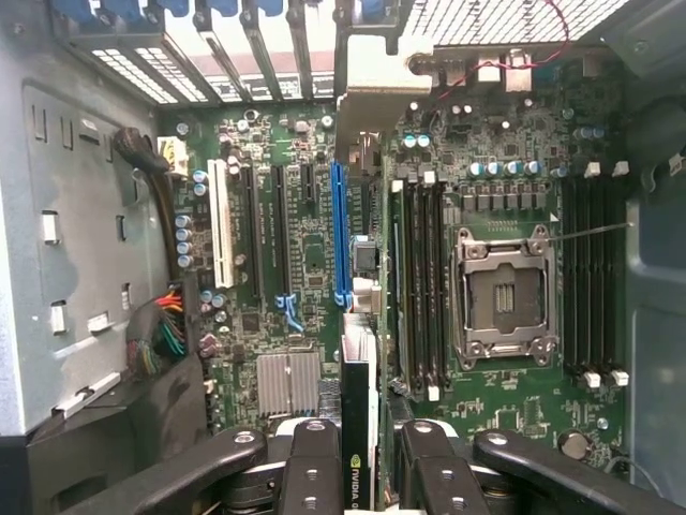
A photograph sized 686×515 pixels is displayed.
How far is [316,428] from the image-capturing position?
0.11m

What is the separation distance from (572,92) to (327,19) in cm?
20.2

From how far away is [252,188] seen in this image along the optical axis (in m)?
0.29

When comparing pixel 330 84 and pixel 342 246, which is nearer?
pixel 330 84

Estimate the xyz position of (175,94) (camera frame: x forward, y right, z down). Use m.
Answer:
(0.263, -0.105, -0.105)

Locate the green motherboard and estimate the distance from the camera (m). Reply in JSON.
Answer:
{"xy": [288, 269], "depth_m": 0.296}

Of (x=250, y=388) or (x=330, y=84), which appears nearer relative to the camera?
(x=330, y=84)

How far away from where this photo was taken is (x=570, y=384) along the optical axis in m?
0.31

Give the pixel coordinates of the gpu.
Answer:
(358,393)

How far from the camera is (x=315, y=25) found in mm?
187

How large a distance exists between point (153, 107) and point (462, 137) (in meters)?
0.21

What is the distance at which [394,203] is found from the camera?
0.29m

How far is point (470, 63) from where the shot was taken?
271 mm

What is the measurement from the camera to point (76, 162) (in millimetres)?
196

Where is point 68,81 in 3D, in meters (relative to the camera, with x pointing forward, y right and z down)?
(0.192, -0.126, -0.083)

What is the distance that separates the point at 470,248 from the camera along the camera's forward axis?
296 mm

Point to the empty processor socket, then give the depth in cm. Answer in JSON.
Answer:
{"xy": [506, 296], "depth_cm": 30.2}

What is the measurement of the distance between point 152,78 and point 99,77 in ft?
0.09

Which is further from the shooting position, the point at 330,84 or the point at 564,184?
the point at 564,184

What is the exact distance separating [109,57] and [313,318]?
19.4cm
